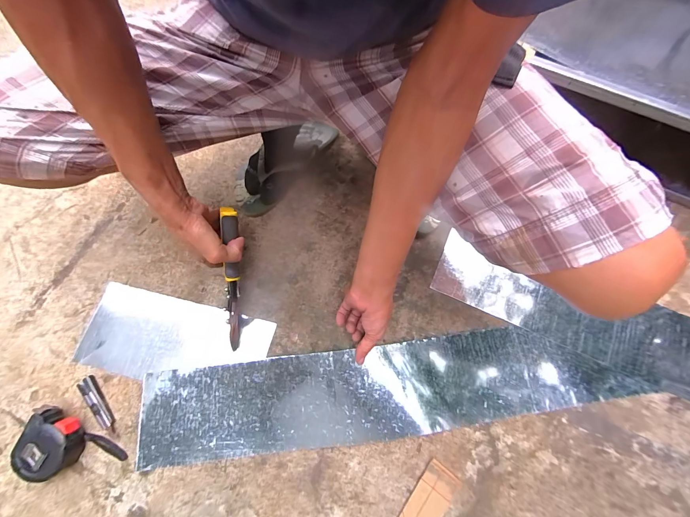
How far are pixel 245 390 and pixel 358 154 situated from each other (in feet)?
1.646

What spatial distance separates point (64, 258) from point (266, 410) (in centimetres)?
47.3

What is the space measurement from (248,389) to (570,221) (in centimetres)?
48.6

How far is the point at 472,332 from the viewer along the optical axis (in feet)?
1.658

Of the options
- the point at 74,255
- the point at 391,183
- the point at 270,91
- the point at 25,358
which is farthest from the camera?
the point at 74,255

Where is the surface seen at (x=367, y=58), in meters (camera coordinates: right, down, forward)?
(0.025, -0.222, 0.322)

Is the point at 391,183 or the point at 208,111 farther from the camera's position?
the point at 208,111

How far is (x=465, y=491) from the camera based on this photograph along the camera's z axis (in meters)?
0.436

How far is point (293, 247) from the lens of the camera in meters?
0.560

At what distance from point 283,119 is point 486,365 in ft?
1.649

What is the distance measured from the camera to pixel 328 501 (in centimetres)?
43.2

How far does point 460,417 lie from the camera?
464 millimetres

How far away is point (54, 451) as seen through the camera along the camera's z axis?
412 mm

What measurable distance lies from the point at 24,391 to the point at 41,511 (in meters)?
0.178

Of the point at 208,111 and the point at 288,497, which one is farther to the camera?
the point at 288,497

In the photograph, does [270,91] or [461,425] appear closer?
[270,91]

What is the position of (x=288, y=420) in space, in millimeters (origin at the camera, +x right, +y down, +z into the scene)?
(-89, 257, 460)

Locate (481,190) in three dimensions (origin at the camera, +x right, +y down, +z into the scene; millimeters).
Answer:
(141, -70, 298)

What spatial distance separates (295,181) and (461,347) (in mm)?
440

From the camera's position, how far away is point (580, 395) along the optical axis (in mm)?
483

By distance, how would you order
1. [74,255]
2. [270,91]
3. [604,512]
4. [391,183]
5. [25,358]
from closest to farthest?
[391,183]
[270,91]
[604,512]
[25,358]
[74,255]

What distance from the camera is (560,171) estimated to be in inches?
10.18

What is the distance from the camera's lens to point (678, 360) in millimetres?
509
